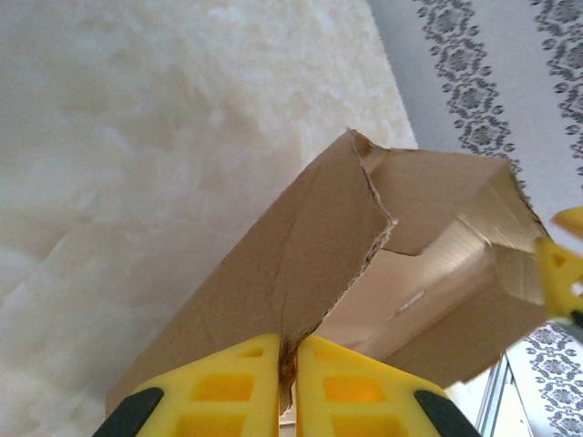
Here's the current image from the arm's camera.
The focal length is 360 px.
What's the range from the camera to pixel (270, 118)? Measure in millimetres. 308 millimetres
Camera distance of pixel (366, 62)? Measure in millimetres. 466 millimetres
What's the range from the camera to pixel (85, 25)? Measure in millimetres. 207 millimetres
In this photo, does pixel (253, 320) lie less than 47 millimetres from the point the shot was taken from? no
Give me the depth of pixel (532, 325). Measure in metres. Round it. 0.19 metres
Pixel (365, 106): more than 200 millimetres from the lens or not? yes
